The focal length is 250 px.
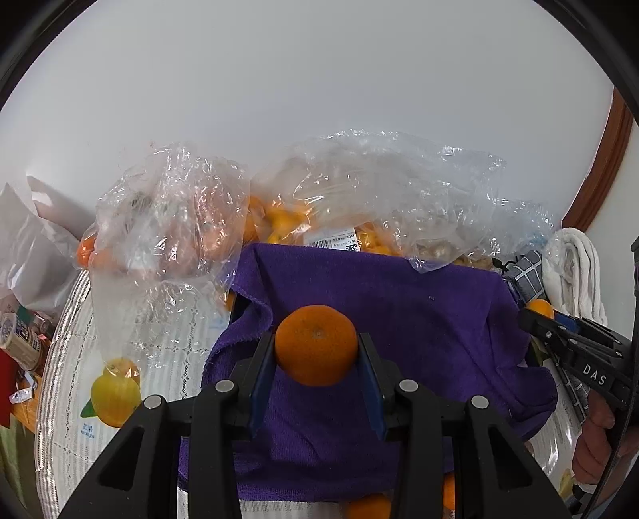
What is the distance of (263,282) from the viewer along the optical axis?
21.7 centimetres

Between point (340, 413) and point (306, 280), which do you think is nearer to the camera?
point (340, 413)

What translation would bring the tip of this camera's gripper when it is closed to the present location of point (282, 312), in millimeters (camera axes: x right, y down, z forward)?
(-31, -3, 90)

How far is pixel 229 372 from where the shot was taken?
0.478ft

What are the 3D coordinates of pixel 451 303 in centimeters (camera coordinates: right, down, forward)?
(15.9, 3.2, 26.0)

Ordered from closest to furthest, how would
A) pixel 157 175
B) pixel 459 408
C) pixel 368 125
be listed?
pixel 459 408
pixel 157 175
pixel 368 125

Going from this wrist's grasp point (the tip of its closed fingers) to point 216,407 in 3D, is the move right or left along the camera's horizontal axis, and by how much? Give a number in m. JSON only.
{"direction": "left", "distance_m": 0.031}

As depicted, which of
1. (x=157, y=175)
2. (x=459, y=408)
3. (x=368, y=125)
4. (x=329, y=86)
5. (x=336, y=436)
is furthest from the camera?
(x=368, y=125)

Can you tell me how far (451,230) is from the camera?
0.872 ft

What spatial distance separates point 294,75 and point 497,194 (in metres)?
0.287

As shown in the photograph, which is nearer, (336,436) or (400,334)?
(336,436)

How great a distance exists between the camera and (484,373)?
0.663 feet

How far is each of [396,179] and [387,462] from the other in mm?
291

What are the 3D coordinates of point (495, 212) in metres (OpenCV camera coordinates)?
(0.234, -0.084, 0.253)

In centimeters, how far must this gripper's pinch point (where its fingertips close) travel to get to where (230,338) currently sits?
6.3

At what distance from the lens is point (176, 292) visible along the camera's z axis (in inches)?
8.41

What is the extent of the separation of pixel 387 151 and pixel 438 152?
0.198ft

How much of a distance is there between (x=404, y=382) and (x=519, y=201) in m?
0.421

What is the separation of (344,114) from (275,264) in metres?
0.191

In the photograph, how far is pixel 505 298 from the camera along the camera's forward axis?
254 millimetres

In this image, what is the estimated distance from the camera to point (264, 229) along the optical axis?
0.240m

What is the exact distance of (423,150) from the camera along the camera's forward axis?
232 mm

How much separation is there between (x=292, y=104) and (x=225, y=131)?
0.278 ft

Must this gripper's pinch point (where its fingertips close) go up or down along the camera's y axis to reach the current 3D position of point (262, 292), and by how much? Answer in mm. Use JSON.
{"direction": "up", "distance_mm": 22}

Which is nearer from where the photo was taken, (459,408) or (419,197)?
(459,408)

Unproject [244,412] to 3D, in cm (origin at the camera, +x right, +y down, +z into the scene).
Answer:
(-2.4, 4.4, 6.9)

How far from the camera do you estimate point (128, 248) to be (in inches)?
7.30
